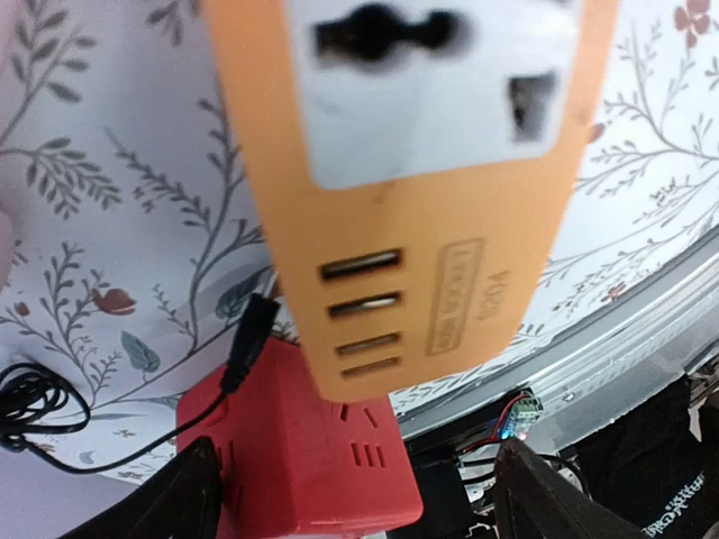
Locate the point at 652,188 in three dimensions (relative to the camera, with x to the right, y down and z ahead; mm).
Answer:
(106, -27, 108)

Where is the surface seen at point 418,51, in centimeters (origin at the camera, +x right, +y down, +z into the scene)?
(0.6, -2.2, 3.5)

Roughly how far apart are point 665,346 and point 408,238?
371 mm

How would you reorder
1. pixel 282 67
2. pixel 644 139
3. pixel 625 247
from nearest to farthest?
pixel 282 67 < pixel 644 139 < pixel 625 247

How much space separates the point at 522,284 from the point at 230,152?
62mm

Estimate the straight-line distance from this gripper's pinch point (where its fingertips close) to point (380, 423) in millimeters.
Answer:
31

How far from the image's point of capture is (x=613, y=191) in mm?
104

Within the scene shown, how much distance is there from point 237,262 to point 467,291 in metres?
0.054

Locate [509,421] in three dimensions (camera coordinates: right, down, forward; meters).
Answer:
(0.104, 0.108, 0.233)

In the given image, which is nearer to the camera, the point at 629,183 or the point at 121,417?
the point at 629,183

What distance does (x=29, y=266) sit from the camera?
0.073 metres

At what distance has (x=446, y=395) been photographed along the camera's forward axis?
0.192m

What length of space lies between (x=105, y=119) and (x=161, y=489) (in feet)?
0.246

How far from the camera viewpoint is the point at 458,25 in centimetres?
3.3

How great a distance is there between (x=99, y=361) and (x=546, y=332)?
18.5 cm

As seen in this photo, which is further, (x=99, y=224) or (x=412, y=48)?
(x=99, y=224)

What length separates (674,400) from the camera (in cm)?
64.0

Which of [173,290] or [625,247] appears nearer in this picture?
[173,290]

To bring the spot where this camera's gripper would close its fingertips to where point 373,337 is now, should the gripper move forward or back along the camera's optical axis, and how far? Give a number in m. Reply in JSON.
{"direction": "back", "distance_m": 0.023}

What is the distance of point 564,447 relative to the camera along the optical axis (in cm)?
53.6

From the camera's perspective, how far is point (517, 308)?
7.6 centimetres

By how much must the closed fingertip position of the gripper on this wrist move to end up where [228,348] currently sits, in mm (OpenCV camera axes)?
(-41, -26, 22)

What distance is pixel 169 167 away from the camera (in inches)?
2.69

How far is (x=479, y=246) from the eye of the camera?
2.29 inches

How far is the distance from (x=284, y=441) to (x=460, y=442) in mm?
190

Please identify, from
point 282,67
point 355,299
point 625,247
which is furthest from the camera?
point 625,247

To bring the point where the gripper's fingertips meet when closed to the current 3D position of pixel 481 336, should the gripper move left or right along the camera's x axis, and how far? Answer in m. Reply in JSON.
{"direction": "right", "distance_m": 0.027}
